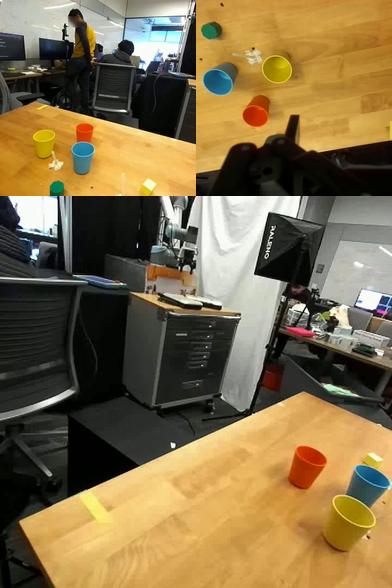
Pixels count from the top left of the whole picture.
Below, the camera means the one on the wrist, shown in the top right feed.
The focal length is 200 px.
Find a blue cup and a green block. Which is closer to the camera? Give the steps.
Blue cup: at (218, 82), depth ≈ 59.0 cm
Green block: at (210, 31), depth ≈ 51.4 cm
Compare the depths: 51.4 < 59.0
Closer: green block
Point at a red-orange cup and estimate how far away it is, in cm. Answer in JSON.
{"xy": [255, 115], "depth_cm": 63.1}
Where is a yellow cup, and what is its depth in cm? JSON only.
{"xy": [277, 69], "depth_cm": 59.3}
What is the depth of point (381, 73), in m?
0.631
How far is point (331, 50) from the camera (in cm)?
58.7
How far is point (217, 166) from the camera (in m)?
0.812
